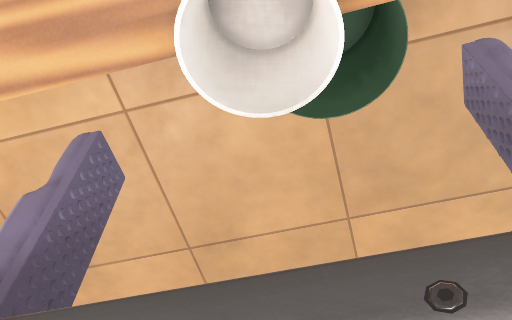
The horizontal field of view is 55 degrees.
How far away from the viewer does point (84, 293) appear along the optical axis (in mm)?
1492

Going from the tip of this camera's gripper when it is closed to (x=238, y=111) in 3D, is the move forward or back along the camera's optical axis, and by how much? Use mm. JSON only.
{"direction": "forward", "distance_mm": 55}

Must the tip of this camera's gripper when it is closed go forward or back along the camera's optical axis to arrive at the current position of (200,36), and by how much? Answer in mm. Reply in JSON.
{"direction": "forward", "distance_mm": 70}

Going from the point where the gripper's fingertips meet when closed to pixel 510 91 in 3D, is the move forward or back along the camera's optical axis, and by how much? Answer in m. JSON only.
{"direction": "back", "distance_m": 0.041}

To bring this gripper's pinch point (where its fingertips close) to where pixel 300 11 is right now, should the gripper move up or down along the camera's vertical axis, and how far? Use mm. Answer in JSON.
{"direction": "up", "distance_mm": 61}

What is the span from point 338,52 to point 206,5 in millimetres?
81

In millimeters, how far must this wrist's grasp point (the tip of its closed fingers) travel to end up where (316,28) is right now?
94

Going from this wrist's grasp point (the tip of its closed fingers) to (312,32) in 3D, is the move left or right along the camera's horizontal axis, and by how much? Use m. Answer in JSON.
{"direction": "right", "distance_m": 0.020}

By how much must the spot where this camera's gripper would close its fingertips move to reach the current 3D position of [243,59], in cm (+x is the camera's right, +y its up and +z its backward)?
(-1.3, 3.7, -9.2)

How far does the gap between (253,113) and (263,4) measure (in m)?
0.067

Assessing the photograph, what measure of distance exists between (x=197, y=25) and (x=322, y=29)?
56mm

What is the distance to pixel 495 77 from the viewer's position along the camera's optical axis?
118 mm

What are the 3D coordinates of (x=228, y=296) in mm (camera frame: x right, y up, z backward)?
(-4, -18, -66)

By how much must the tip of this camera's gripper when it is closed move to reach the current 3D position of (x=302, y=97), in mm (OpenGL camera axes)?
(13, 13, -54)

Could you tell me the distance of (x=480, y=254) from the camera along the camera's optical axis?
0.061m

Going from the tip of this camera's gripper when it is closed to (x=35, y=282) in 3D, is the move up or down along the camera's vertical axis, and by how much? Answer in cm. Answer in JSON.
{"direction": "down", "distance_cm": 4.1}

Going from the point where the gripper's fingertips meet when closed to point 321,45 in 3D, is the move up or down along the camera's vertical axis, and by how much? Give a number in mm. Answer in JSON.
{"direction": "up", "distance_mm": 37}

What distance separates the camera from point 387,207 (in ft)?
4.208

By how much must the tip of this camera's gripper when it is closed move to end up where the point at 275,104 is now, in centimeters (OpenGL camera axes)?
(0.2, 1.1, -6.0)

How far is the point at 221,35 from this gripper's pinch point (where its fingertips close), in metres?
0.111
